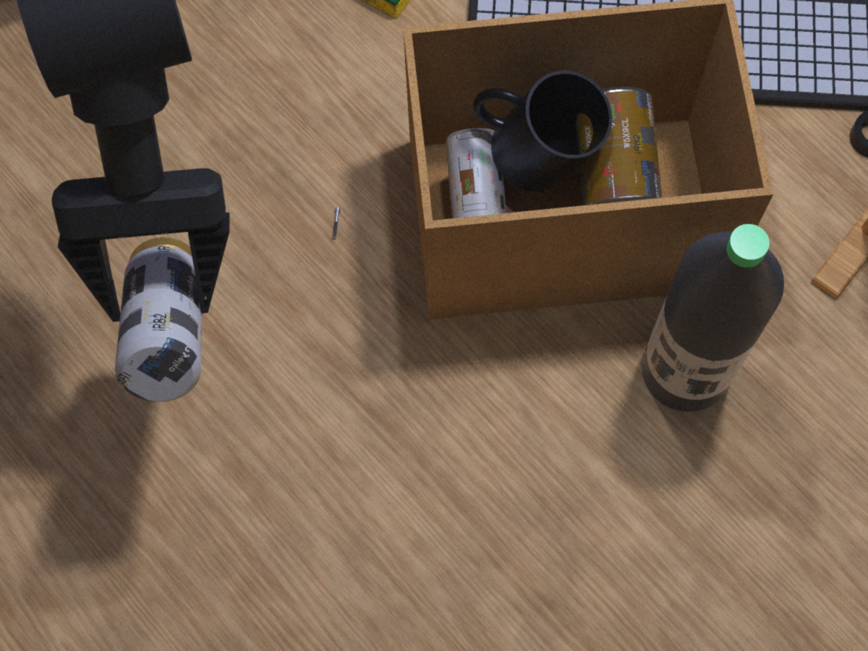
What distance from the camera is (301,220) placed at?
143.0cm

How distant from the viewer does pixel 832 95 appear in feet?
4.780

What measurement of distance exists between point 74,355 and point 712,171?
2.159 feet

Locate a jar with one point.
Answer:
(159, 322)

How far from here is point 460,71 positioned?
132.2 cm

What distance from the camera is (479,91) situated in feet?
4.466

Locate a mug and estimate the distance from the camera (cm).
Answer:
[550,126], 135.5 cm

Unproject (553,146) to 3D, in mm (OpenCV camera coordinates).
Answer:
(116, -174, 1352)

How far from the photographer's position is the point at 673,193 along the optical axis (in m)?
1.432

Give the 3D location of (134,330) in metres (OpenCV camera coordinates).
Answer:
(-0.237, 0.004, 1.099)

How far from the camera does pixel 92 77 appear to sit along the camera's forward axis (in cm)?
98.1

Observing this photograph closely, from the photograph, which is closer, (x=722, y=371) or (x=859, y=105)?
(x=722, y=371)

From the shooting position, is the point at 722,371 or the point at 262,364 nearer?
the point at 722,371

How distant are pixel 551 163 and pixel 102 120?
42.9 centimetres

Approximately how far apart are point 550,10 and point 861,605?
0.688 m

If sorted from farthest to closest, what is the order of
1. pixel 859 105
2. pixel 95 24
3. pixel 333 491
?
pixel 859 105, pixel 333 491, pixel 95 24

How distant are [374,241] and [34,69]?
16.59 inches

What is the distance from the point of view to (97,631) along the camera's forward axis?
1.287 metres

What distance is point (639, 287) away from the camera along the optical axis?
53.82 inches
